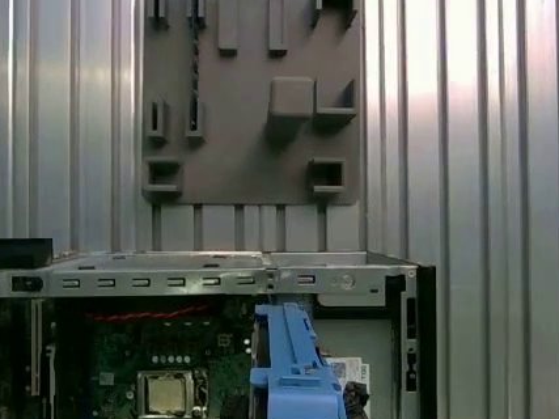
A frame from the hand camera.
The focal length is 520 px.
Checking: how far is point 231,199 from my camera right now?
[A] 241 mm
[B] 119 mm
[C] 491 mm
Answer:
C
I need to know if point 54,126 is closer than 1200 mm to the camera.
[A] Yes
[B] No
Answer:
A
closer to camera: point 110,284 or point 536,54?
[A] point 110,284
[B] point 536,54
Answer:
A
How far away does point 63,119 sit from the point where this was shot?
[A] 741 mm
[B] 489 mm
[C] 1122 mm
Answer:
B
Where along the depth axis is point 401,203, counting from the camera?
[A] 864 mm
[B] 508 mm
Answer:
B
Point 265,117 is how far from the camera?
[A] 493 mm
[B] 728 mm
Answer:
A
